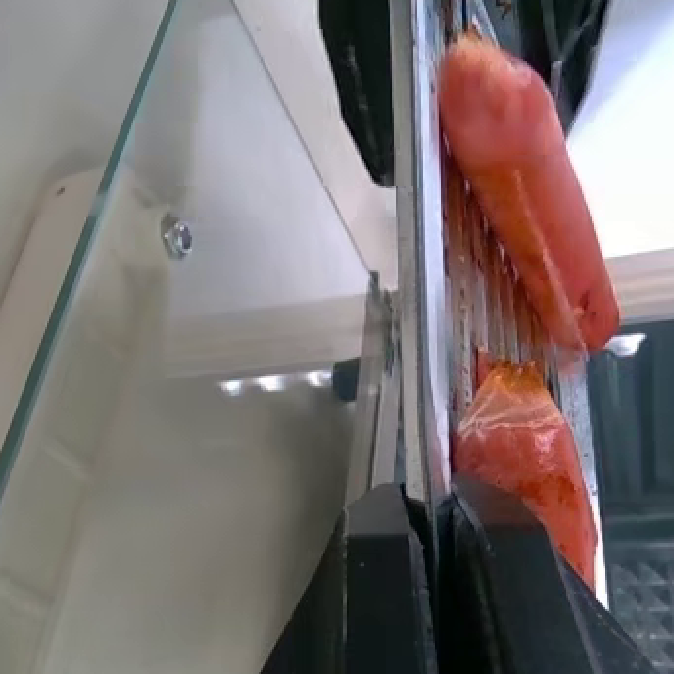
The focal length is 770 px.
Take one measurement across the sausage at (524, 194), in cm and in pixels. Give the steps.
True size ≈ 1.8 cm
Endpoints: (483, 211), (575, 174)
Size in pixels = √((575 − 483)² + (211 − 174)²) = 99 px
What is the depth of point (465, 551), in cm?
7.4
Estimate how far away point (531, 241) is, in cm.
14.3
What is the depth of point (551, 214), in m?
0.14
